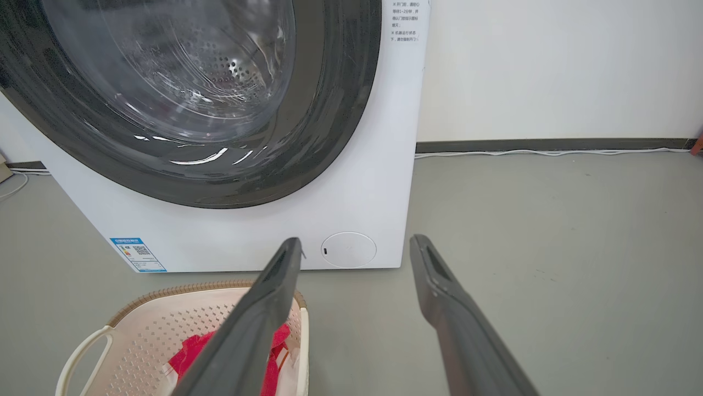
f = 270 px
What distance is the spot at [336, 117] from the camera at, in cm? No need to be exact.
I'd say 37 cm.

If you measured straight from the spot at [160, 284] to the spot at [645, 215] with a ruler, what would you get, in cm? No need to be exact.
About 125 cm apart.

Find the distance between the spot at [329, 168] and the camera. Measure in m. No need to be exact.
0.44 m from the camera.

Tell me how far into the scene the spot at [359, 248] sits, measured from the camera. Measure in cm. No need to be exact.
About 56 cm from the camera.

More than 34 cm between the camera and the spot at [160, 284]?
Yes

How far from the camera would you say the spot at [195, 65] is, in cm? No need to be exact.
It's about 38 cm away.

